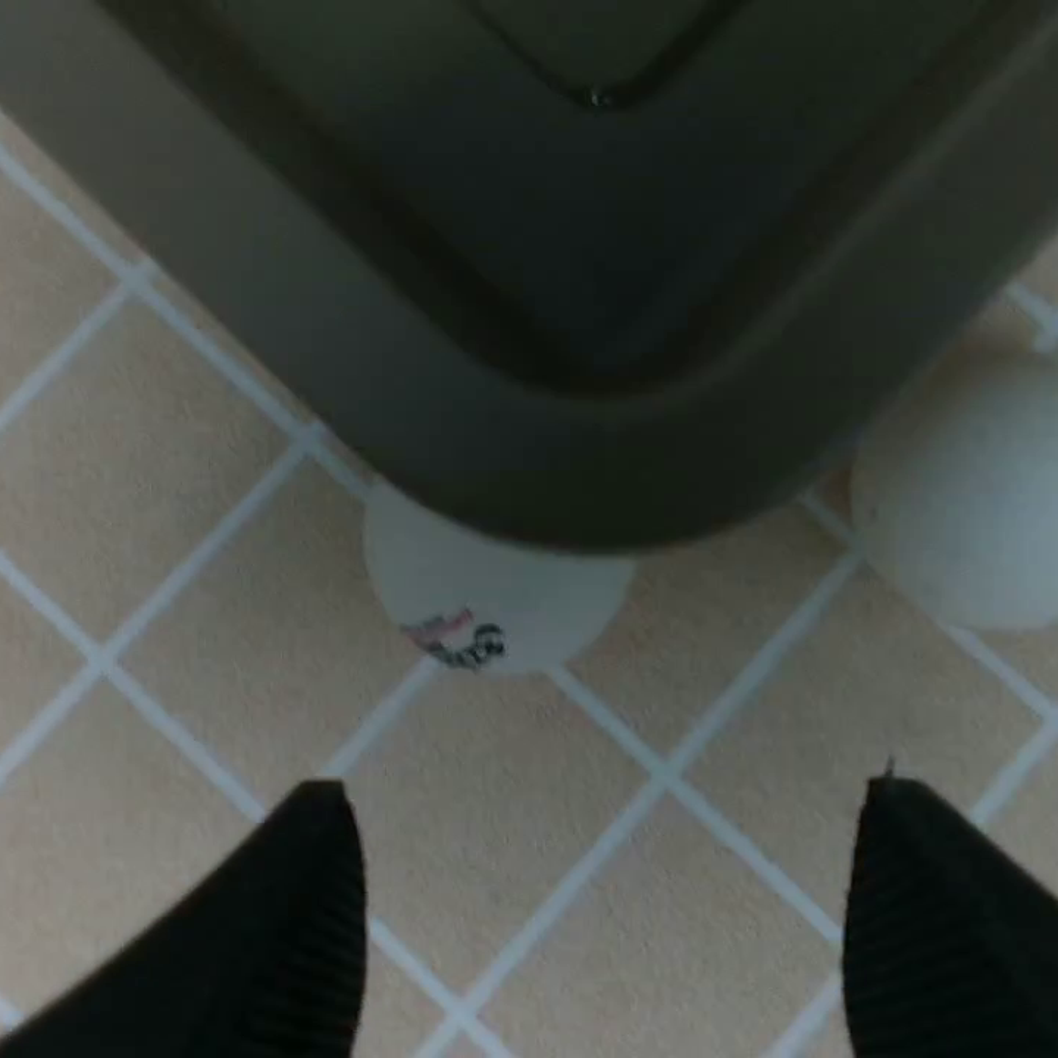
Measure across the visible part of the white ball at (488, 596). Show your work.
Actual size ≈ 4.1 cm
Edges: (365, 559), (600, 631)
Size in the image = √((600 − 365)² + (631 − 559)²) = 246 px
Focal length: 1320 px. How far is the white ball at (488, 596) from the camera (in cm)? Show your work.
Depth = focal length × actual size ÷ size in the image = 1320 × 4.1 ÷ 246 = 22.0 cm
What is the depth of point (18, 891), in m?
0.21
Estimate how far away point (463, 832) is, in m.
0.21
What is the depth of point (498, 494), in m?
0.13
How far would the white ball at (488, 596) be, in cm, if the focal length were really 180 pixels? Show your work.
Depth = focal length × actual size ÷ size in the image = 180 × 4.1 ÷ 246 = 3.0 cm
